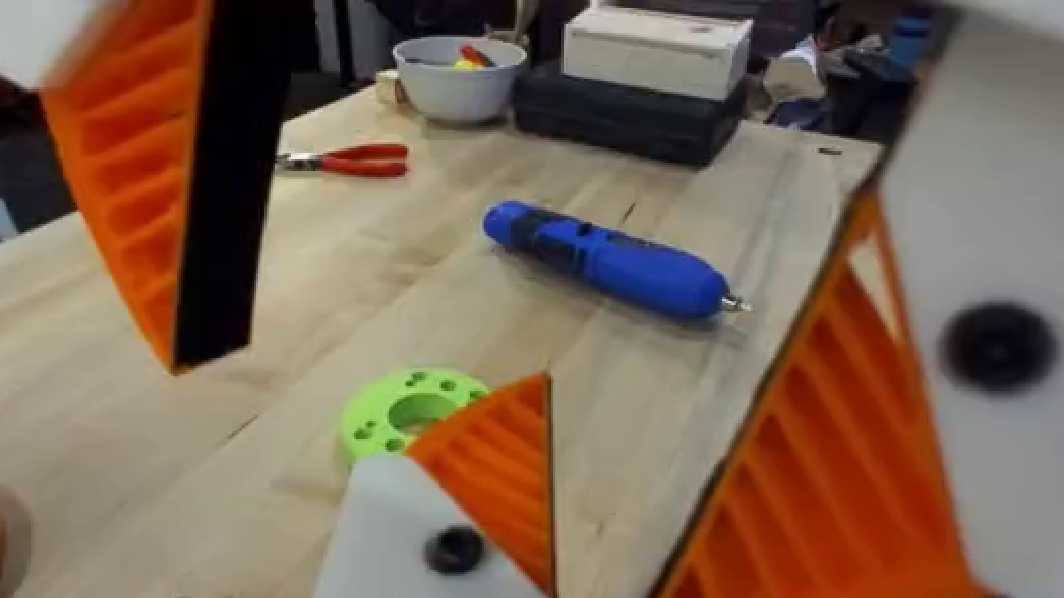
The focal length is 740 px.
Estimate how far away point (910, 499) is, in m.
0.113
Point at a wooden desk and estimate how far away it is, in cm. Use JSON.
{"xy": [84, 348], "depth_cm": 47.7}
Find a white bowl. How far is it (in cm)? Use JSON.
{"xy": [460, 76], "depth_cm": 79.7}
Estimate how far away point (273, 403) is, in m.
0.443
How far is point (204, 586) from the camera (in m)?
0.337
